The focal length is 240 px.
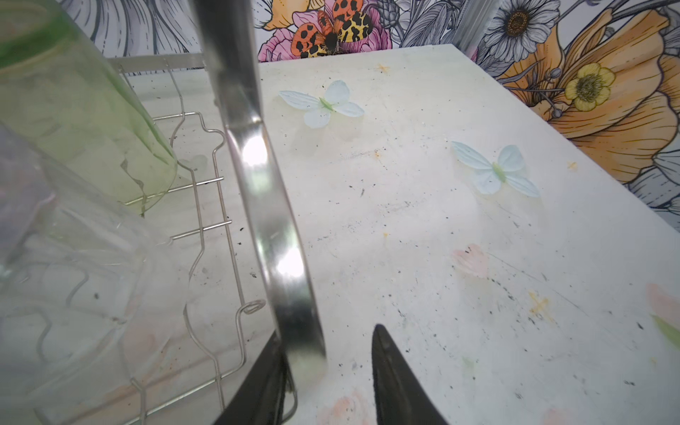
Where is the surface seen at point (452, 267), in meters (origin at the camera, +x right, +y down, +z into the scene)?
(0.115, 0.056, 0.227)

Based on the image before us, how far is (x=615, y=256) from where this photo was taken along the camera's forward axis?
10.18 inches

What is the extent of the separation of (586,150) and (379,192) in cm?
40.9

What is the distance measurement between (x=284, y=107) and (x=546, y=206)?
0.34 m

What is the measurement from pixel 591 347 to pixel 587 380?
0.093ft

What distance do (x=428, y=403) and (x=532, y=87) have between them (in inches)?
22.97

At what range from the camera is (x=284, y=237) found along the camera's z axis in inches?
2.49

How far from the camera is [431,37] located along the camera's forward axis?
1.652 feet

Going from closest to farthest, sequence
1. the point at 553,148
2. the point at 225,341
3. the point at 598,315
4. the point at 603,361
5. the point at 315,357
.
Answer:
the point at 315,357 < the point at 225,341 < the point at 603,361 < the point at 598,315 < the point at 553,148

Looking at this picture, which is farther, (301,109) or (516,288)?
(301,109)

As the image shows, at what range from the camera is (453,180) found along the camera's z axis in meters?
0.29

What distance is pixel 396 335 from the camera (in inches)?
7.46

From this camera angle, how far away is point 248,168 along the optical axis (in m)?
0.07

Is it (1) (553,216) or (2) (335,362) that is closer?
(2) (335,362)

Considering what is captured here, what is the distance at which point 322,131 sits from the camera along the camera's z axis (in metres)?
0.30

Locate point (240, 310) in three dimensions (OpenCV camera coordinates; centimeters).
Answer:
(-7.0, 7.6, 18.4)

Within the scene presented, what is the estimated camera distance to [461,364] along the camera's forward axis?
0.18 metres
